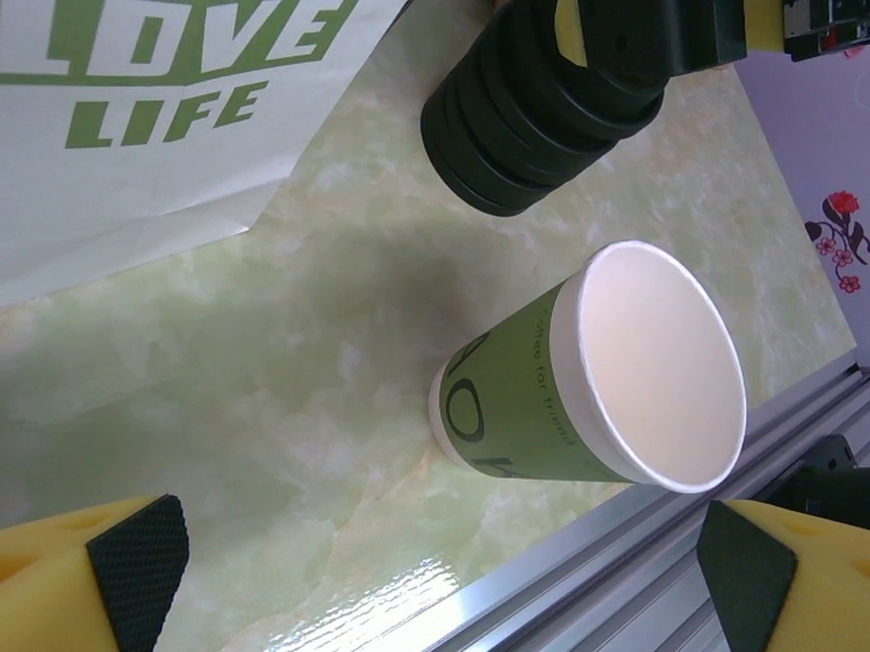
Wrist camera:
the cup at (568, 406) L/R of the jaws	right
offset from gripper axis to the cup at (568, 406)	4 centimeters right, 3 centimeters down
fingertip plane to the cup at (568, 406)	6 centimeters
